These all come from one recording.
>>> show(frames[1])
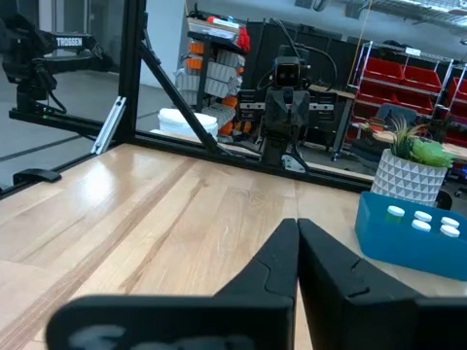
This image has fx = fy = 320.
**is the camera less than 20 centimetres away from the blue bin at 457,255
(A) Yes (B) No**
(B)

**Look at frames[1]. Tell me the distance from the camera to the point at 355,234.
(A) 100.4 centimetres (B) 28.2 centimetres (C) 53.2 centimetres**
(C)

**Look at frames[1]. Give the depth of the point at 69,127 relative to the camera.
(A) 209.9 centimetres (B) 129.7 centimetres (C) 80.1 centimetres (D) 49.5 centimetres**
(C)

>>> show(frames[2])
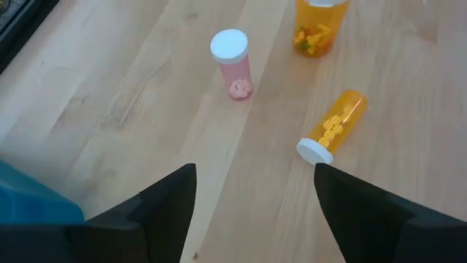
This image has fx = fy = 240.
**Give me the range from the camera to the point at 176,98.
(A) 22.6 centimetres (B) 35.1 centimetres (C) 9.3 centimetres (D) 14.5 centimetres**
(A)

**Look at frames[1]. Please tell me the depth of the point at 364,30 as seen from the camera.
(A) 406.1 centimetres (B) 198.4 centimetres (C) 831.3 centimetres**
(A)

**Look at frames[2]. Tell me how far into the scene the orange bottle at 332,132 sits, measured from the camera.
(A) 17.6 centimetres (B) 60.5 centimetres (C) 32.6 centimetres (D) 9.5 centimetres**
(A)

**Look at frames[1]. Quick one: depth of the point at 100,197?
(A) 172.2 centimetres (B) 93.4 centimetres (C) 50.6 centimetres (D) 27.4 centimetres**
(C)

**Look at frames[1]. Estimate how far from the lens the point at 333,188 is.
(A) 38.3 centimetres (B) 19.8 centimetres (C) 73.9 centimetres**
(C)

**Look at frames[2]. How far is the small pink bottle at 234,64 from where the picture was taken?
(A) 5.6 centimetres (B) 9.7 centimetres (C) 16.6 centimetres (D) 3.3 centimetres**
(C)

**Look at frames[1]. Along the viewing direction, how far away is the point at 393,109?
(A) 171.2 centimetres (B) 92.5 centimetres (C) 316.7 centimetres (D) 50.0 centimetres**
(C)

